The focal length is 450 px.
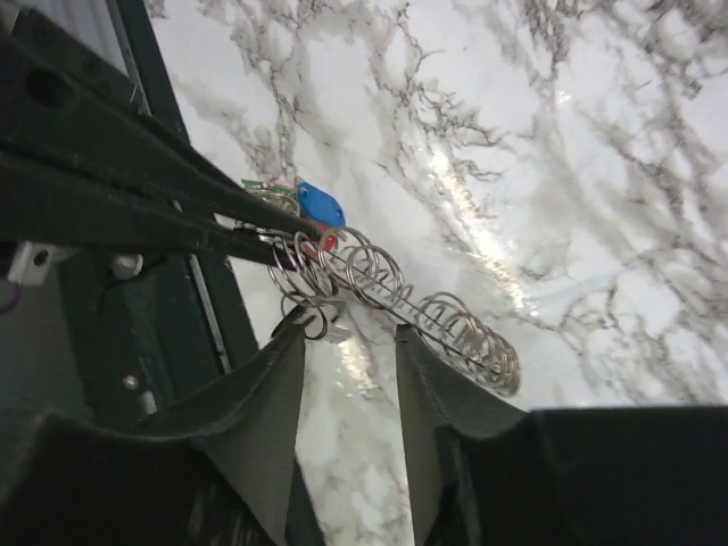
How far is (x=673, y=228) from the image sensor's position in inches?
11.17

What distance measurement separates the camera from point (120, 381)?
366 millimetres

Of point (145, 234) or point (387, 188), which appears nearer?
point (145, 234)

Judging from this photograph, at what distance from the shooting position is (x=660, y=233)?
0.28 m

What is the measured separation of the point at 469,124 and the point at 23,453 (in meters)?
0.34

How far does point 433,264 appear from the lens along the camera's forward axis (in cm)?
32.0

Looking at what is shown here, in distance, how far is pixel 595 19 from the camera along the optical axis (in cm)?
32.3

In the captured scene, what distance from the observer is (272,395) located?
97 millimetres

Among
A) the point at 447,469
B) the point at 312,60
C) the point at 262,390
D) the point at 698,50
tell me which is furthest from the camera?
the point at 312,60

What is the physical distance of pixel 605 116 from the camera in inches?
12.12

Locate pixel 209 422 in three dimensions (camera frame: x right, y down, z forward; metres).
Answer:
(-0.026, 0.024, 0.073)

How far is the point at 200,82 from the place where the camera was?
407 millimetres

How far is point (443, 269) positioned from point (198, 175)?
22.3 centimetres

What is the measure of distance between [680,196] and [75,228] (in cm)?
33.0

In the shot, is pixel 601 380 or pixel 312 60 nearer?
pixel 601 380

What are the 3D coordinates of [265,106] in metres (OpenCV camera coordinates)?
(-0.087, -0.146, 0.383)

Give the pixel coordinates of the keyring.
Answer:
(444, 324)

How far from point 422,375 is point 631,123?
29.5cm
